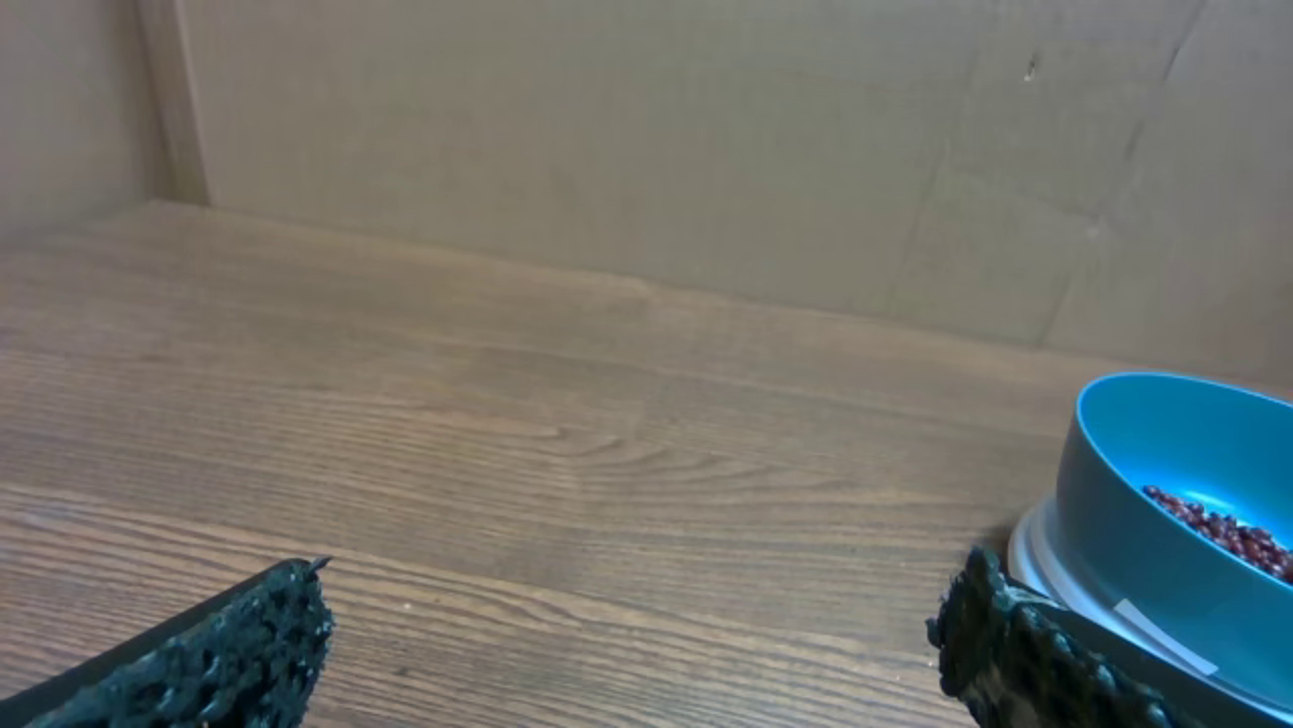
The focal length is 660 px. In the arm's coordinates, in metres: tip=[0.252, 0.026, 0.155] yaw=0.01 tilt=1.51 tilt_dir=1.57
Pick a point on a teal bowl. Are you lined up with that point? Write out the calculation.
Teal bowl: pixel (1186, 435)
Going straight down, the gripper lands: below the picture
Error right in the picture ~ 0.297 m
Error up in the picture ~ 0.213 m
Picture right, in the arm's axes = (cos(yaw), sin(yaw)) = (cos(0.01), sin(0.01)) = (1.000, 0.010)
Picture up, in the arm's axes = (-sin(yaw), cos(yaw)) = (-0.010, 1.000)
Move = error right * picture right + error up * picture up = 0.297 * (1.000, 0.010) + 0.213 * (-0.010, 1.000) = (0.295, 0.216) m
Goal = tip + move = (0.252, 0.026) + (0.295, 0.216) = (0.547, 0.242) m
Length of the move = sqrt(0.295**2 + 0.216**2) = 0.366 m
Lined up (within 0.02 m)? 0.366 >= 0.02, so no
